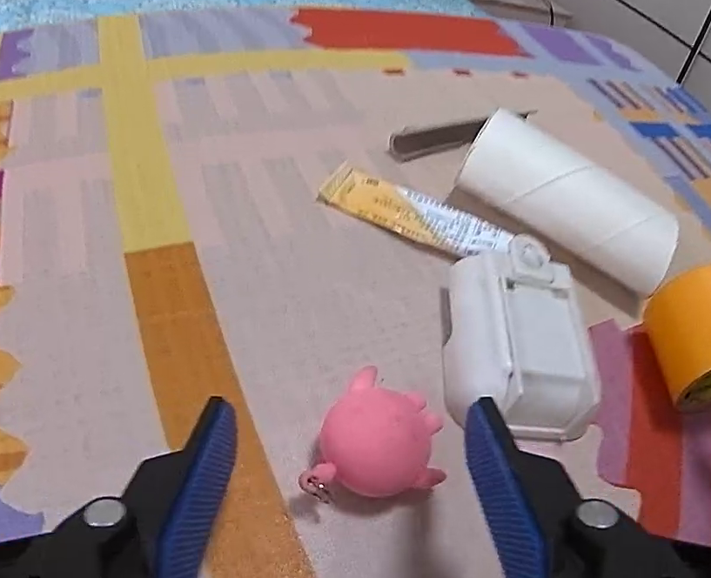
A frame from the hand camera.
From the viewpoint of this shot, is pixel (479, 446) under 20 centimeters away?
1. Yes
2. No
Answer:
1.
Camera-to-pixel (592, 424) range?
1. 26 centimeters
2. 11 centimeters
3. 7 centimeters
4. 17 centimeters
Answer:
4.
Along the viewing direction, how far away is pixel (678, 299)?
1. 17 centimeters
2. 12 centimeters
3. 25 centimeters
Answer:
1.
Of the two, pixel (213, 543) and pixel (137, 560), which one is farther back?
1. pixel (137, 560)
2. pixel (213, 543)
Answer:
2.
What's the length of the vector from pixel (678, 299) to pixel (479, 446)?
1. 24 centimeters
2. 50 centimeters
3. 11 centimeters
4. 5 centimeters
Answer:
3.
